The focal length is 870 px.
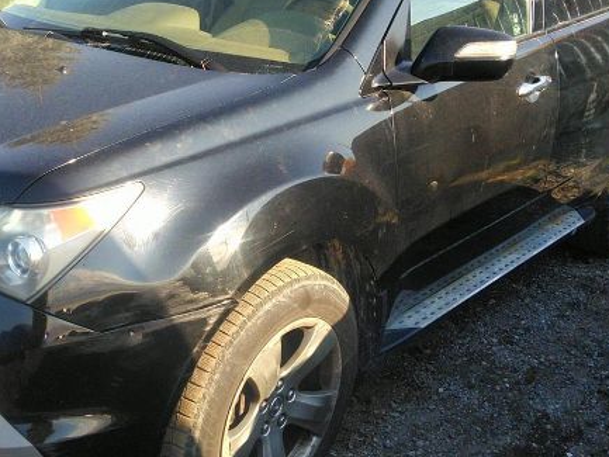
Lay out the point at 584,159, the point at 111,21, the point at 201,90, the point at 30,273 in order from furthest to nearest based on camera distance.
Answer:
1. the point at 584,159
2. the point at 111,21
3. the point at 201,90
4. the point at 30,273

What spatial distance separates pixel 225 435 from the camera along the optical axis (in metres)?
2.42

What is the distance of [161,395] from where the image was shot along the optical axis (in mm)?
2189

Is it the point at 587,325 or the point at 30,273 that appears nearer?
the point at 30,273

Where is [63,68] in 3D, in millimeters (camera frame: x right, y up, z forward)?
(-747, 499, 2639)

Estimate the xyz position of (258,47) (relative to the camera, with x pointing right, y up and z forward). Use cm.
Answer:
(-15, 60, 287)

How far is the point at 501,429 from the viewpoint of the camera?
3.47m

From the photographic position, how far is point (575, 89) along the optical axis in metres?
4.00

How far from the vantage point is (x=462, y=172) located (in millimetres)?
3294

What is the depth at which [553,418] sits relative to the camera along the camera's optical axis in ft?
11.8

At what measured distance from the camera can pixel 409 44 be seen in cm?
302

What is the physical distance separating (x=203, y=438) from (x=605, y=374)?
2.30 m

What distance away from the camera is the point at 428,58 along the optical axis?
2890 mm

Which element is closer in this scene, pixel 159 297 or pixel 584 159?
pixel 159 297

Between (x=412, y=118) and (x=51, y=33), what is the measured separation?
130 centimetres

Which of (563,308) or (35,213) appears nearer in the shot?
(35,213)

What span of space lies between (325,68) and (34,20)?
1197mm

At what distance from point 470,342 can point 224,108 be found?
2153mm

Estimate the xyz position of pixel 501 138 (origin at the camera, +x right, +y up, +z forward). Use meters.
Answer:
(0.76, 0.35, 3.49)

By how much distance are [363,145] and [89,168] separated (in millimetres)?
987

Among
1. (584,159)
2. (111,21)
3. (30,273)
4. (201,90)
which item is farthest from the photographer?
(584,159)

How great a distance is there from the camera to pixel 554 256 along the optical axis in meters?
5.26

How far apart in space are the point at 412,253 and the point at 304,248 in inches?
30.2
